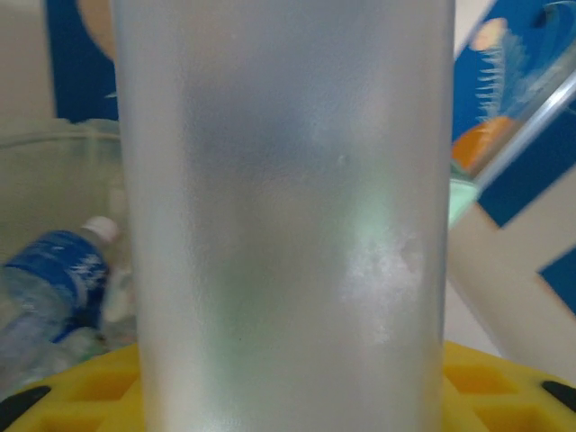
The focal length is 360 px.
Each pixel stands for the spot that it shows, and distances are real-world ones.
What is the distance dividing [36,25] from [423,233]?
1.457 ft

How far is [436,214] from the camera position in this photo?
6.3 cm

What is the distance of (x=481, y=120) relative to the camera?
0.687m

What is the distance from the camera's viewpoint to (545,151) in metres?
0.697

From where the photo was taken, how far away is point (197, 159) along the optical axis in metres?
0.055

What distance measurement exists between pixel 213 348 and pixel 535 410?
52 mm

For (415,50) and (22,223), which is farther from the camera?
(22,223)

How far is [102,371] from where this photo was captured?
6.9 cm

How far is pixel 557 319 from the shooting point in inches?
26.70

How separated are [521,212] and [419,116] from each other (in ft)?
2.706

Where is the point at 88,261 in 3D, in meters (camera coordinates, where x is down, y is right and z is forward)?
(0.038, -0.164, 0.288)

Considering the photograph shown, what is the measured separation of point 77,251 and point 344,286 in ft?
0.954

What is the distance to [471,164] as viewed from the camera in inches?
31.25

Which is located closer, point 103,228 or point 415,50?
point 415,50

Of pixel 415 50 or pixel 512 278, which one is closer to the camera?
pixel 415 50

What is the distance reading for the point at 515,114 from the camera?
0.710 metres

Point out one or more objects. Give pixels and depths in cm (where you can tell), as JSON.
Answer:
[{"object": "blue-labelled bottle", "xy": [57, 271], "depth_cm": 26.6}, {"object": "tall clear bottle", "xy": [288, 207]}]

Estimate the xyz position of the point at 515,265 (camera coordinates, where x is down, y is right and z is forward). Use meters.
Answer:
(0.106, 0.484, 0.748)
